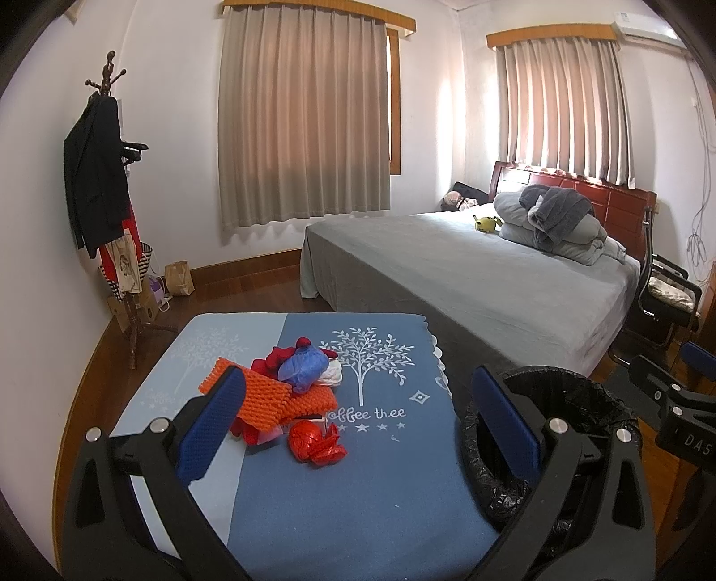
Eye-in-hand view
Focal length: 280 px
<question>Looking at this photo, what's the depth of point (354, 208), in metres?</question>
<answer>2.41</answer>
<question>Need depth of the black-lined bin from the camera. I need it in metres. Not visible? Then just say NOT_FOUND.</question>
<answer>0.38</answer>
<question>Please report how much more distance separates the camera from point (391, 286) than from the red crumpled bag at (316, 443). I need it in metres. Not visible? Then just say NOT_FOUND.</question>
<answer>0.74</answer>
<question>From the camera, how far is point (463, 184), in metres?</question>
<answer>2.86</answer>
